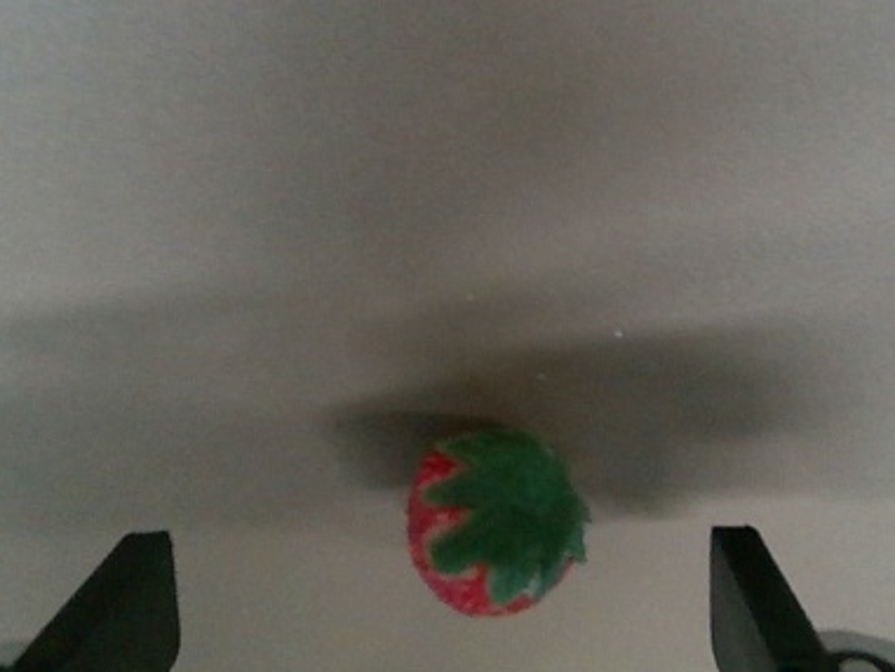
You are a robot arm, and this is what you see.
Operator: What does the strawberry seen at (501, 518) measure across? Report lengths in m. Just the number.
Robot: 0.031
Operator: distance camera the strawberry seen at (501, 518)
Report lengths in m. Just the number.
Robot: 0.155
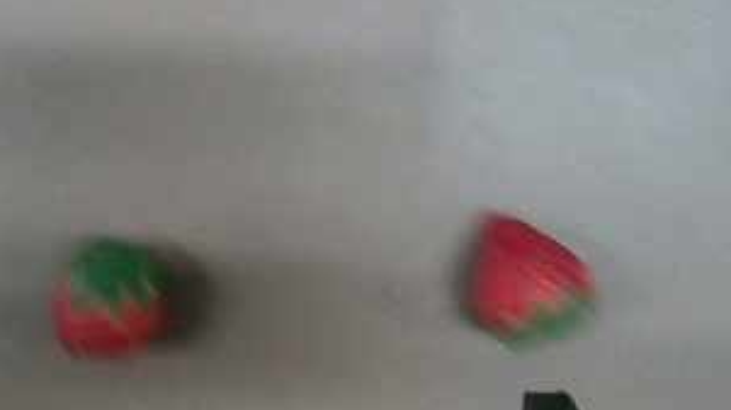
Operator: distance camera the strawberry seen at (533, 287)
Report lengths in m. Just the number.
Robot: 0.251
